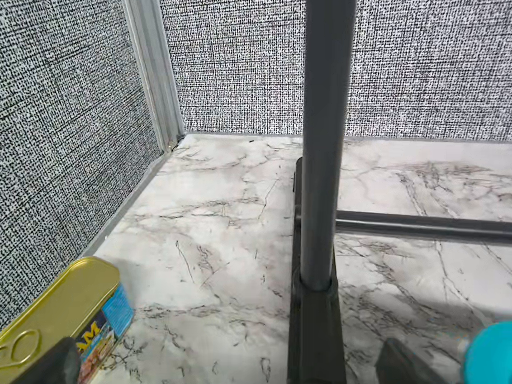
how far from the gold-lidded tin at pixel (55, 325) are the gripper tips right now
6.5 in.

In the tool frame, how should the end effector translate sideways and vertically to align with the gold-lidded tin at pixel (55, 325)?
4.5 in left; 3.5 in down.

